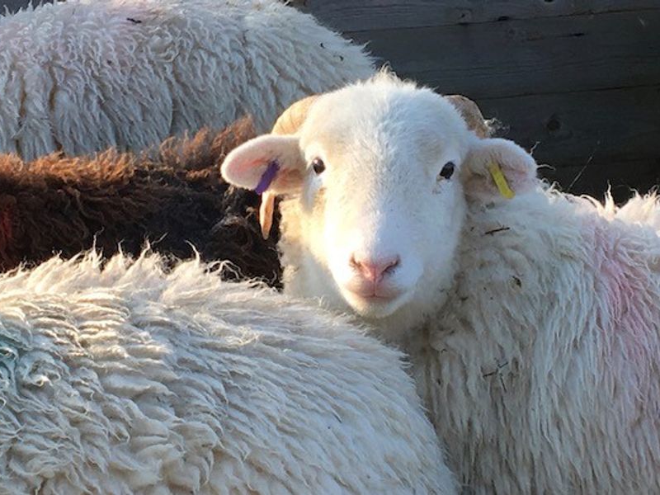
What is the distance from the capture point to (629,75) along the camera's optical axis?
475 cm

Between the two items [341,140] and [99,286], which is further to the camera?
[341,140]

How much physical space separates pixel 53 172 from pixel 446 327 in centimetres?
113

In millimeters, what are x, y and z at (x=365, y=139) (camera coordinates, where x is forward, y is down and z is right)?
(2179, -229, 77)

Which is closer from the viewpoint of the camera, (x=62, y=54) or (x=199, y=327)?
(x=199, y=327)

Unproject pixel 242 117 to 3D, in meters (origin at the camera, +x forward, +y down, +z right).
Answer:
(3.53, -0.45, -0.30)

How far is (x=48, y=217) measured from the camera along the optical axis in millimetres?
2576

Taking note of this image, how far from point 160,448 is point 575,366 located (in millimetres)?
980

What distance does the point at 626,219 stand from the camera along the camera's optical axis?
2.40 metres

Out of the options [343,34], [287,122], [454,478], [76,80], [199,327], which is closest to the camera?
[199,327]

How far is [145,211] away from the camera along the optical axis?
264cm

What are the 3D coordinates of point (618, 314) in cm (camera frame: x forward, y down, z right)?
(218, 14, 61)

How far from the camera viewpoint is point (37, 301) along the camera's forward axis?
173cm

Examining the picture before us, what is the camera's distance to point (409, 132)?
2196mm

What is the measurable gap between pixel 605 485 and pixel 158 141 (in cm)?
210

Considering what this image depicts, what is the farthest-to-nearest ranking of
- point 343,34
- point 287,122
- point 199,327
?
1. point 343,34
2. point 287,122
3. point 199,327

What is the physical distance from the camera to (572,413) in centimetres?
210

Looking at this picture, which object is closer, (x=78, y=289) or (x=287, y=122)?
(x=78, y=289)

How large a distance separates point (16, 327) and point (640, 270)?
4.28ft

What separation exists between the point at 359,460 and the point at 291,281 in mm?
811

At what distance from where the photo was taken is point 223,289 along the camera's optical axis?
1955mm

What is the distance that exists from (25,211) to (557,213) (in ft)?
4.29

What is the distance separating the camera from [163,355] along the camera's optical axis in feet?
5.50
